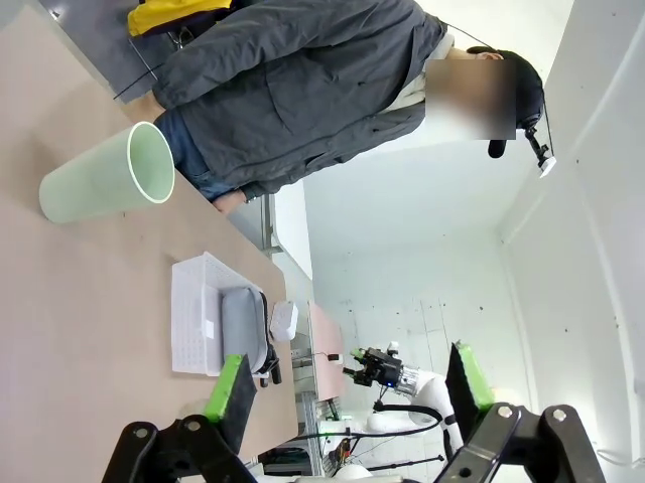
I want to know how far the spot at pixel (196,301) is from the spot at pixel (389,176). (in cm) 274.0 cm
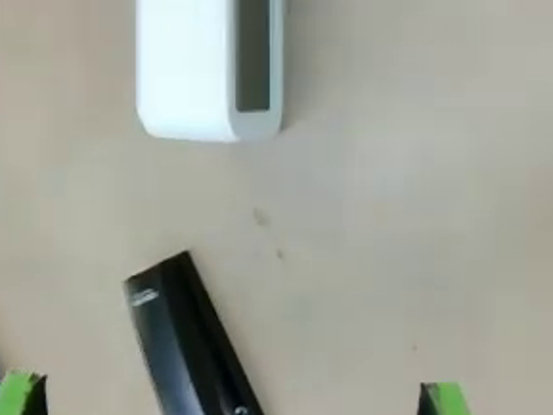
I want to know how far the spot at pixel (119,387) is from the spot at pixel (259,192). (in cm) 17.8 cm
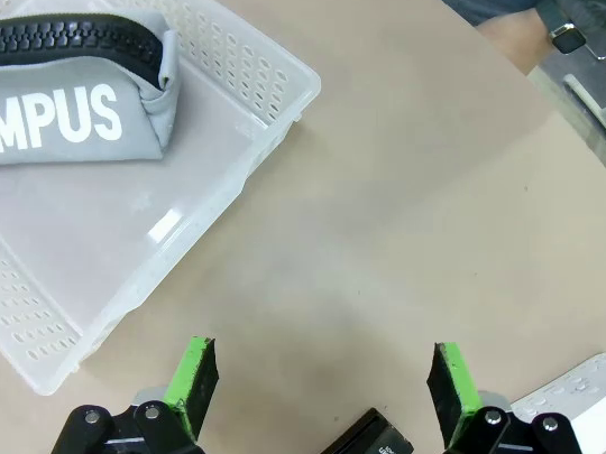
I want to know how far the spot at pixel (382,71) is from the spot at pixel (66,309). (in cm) 26.2 cm
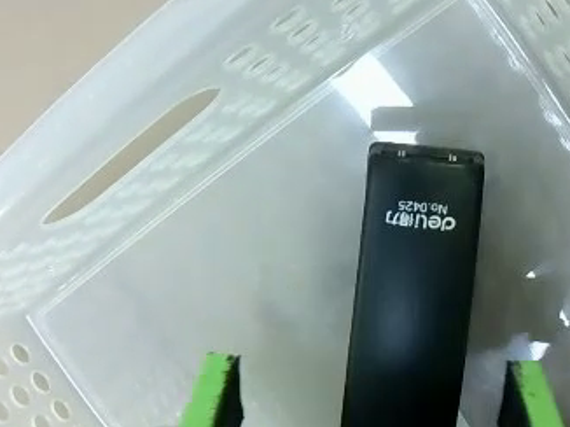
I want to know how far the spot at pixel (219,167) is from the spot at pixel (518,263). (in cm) 9.2 cm
